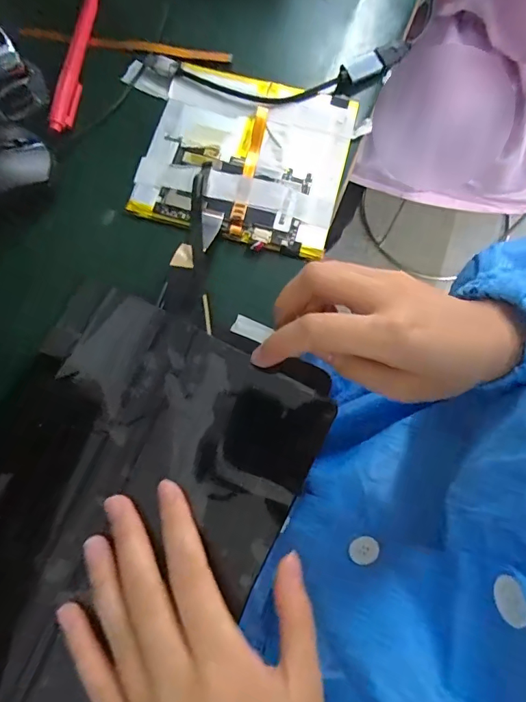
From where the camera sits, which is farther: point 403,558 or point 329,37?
point 329,37

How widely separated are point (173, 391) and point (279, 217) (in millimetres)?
130

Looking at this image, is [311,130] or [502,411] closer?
[502,411]

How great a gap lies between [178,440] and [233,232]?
13.4 centimetres

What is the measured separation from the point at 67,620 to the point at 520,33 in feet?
1.920

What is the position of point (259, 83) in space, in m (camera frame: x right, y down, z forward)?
(-0.003, -0.188, 0.317)

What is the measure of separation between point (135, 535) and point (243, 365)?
9.7 cm

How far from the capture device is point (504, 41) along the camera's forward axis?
1.499 feet

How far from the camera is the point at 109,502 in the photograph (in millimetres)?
213

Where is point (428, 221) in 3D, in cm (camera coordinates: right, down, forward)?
(41.7, -32.6, 113.6)

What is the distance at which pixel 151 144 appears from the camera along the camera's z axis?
0.999ft

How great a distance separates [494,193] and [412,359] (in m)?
0.671

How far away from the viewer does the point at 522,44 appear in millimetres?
444

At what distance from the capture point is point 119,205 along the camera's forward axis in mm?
289

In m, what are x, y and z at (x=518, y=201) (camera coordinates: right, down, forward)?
(0.460, -0.269, 0.810)

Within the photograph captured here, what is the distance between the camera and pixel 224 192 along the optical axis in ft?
0.954

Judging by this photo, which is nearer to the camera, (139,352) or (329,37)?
(139,352)

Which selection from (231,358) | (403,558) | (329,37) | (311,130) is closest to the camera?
(231,358)

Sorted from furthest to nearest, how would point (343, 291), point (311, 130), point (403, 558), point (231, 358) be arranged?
point (311, 130), point (403, 558), point (231, 358), point (343, 291)

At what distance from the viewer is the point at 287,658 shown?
0.623ft

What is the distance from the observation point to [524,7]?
397 millimetres

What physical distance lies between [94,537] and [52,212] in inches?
7.60

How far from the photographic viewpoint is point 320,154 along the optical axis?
301 millimetres
